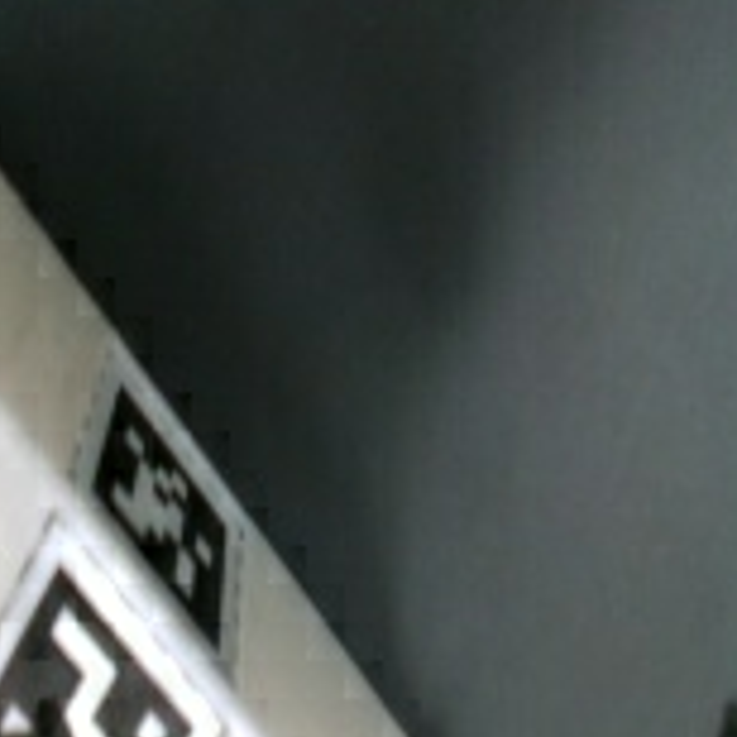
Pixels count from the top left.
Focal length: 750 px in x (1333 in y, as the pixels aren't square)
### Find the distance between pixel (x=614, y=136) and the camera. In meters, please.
0.113 meters

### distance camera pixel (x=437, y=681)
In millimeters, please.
129 millimeters

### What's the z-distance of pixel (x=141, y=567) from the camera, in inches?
3.5 inches

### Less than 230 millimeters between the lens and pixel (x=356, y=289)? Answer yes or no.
yes

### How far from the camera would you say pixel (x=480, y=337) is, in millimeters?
117 millimeters

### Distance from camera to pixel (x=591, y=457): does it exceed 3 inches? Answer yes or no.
yes

